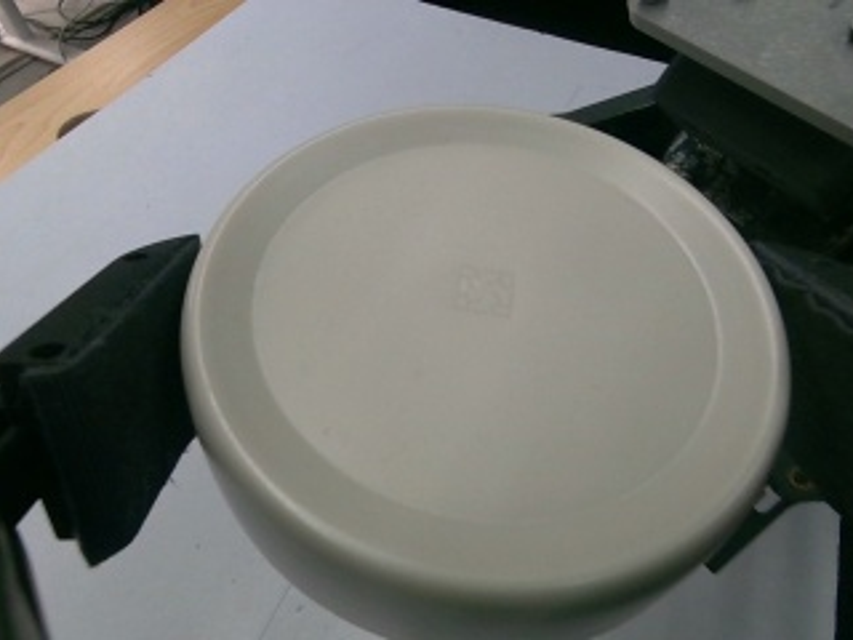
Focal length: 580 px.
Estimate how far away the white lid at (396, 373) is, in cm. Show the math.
True span ~ 7.7 cm
Opposite edges: (190, 395), (779, 334)
Apparent span = sqrt((779 - 190)**2 + (395 - 334)**2) = 592 px
Depth = focal length * true span / apparent span = 580 * 7.7 / 592 = 7.5 cm
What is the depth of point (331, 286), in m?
0.080
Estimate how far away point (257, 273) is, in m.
0.080
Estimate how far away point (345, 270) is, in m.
0.081
